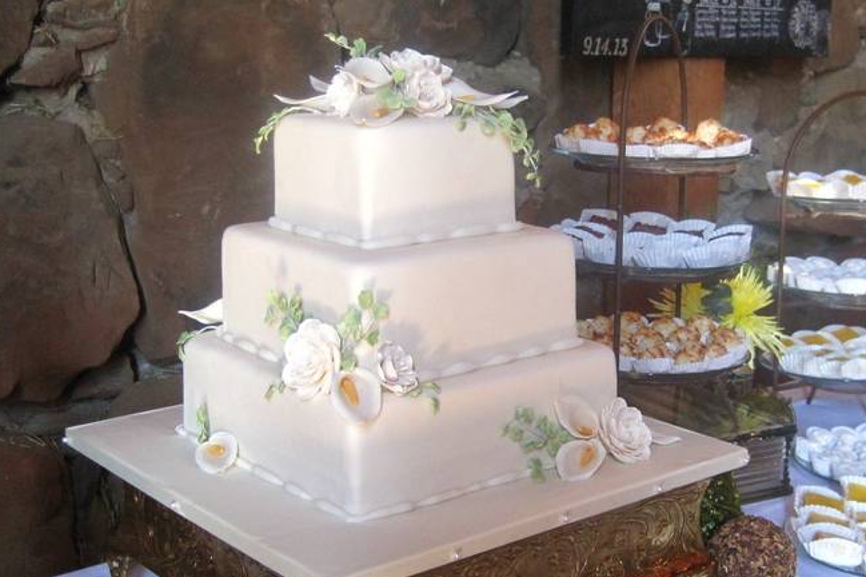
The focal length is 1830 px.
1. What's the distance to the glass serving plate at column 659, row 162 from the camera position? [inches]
Roughly 102.3 in from the viewpoint.
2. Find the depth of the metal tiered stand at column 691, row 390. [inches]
Its depth is about 106.7 in.
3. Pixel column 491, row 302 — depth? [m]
2.182 m.
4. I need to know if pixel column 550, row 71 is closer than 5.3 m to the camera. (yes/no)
Yes
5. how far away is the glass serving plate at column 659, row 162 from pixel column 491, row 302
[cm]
Best guess: 50.6 cm.
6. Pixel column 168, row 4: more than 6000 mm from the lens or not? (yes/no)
No
